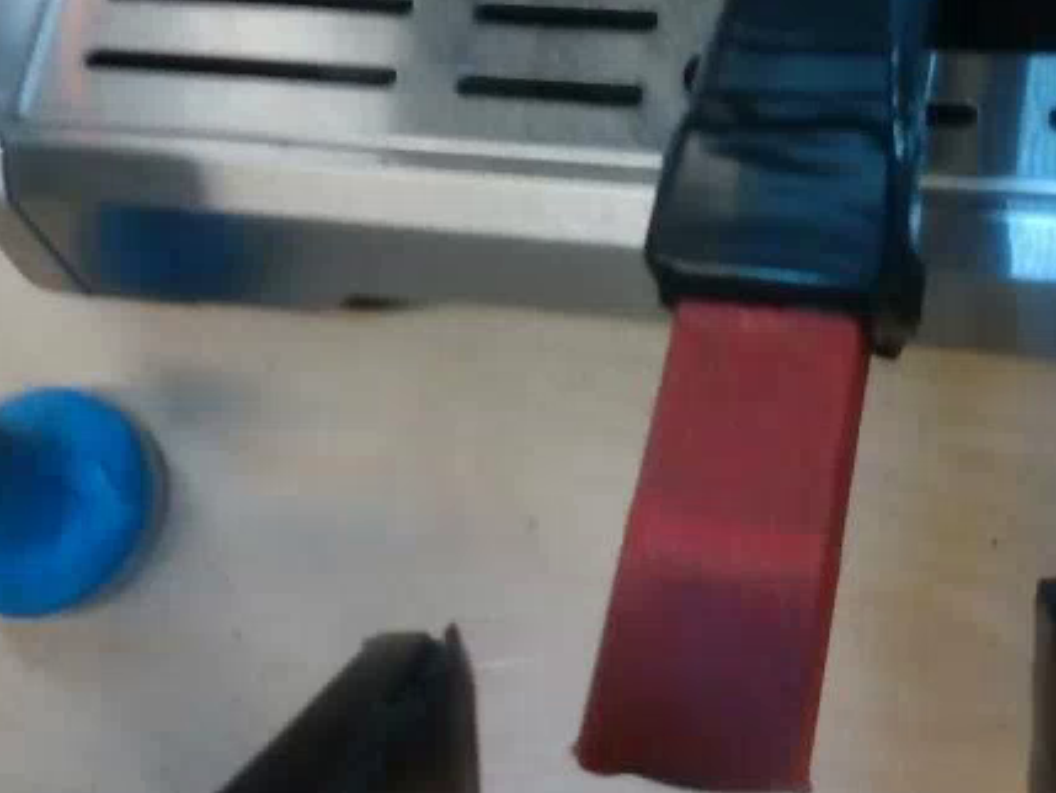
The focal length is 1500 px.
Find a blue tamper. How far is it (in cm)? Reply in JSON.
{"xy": [25, 496], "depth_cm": 30.5}
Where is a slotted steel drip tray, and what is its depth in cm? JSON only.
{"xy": [407, 28], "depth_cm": 29.0}
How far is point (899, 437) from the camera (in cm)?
30.7
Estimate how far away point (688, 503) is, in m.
0.146
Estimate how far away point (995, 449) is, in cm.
30.2
